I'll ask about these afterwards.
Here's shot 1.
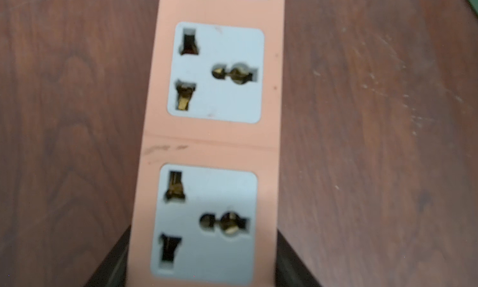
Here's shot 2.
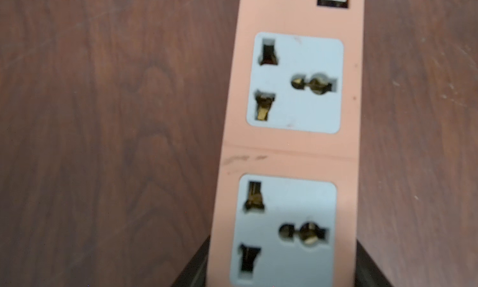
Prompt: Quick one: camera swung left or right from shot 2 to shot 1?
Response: Right.

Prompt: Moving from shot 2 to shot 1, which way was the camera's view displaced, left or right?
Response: Right.

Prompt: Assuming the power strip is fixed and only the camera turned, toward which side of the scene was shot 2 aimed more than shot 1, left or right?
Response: Left.

